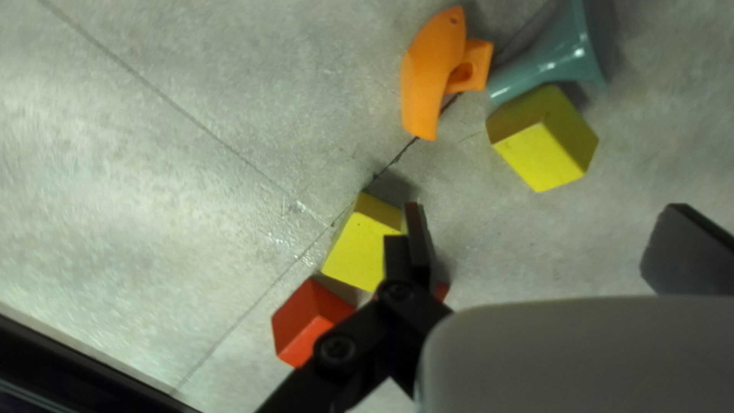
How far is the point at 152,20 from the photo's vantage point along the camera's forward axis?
0.189 m

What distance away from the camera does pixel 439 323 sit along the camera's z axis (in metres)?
0.083

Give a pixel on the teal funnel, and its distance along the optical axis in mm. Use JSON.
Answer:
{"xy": [552, 57], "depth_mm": 183}

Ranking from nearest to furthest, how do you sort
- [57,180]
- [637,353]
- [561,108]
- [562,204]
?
[637,353] → [561,108] → [57,180] → [562,204]

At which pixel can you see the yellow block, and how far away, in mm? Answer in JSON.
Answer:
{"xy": [552, 132], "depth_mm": 187}

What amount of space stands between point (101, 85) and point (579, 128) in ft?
0.767

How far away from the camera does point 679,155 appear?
0.804 ft

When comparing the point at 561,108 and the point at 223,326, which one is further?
the point at 223,326

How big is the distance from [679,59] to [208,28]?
0.247m

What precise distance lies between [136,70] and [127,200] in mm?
70

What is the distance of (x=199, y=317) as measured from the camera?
25.6 centimetres

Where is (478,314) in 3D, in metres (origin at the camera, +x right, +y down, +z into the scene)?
(0.022, 0.021, 0.079)

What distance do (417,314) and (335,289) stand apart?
165 mm

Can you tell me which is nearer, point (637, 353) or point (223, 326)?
point (637, 353)

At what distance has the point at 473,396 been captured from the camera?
0.066 metres

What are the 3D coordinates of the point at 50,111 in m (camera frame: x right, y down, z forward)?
(-0.155, -0.047, 0.200)

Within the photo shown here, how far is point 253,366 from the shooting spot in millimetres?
276

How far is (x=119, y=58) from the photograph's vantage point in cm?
19.3

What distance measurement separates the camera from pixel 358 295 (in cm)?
26.2
